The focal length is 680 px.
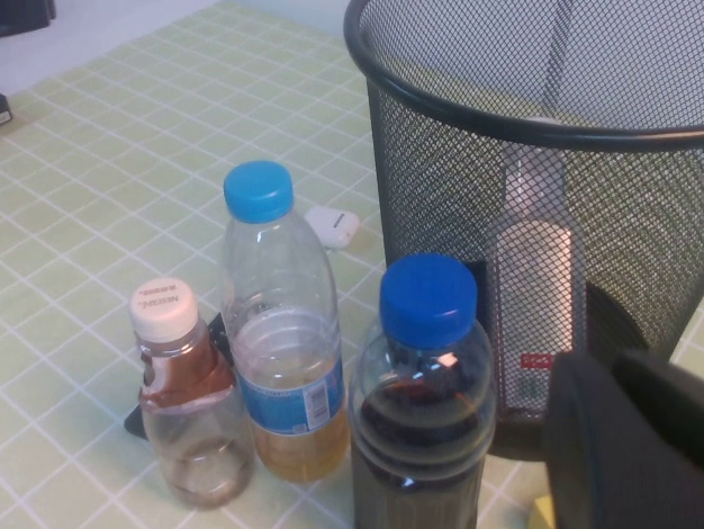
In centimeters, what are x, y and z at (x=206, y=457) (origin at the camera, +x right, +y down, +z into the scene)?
(-8.7, 11.5, 40.4)

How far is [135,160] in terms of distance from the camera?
0.756m

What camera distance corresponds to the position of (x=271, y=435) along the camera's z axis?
410mm

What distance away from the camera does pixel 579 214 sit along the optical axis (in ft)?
1.027

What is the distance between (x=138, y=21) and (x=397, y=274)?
792 millimetres

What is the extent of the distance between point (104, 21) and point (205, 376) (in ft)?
2.330

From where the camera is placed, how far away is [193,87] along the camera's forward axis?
34.79 inches

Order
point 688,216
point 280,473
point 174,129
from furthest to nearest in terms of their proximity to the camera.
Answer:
point 174,129 → point 280,473 → point 688,216

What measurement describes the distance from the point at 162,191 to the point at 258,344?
39.9 centimetres

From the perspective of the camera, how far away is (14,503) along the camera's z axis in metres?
0.450

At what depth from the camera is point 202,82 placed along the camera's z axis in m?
0.891

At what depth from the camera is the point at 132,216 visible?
67.6 centimetres

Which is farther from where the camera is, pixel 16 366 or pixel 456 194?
pixel 16 366

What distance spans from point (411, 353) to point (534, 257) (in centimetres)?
8.8

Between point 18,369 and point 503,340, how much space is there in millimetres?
378

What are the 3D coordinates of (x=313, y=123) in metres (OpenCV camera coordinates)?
(-0.045, -0.165, 0.801)

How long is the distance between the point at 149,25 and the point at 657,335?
82.2 centimetres

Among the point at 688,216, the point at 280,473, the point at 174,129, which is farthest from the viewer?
the point at 174,129

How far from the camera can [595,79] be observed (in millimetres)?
449

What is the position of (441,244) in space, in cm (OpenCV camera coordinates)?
(4.8, -1.1, 36.8)

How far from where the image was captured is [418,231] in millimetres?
377

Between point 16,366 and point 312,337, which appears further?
point 16,366

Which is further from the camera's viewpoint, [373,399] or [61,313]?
[61,313]
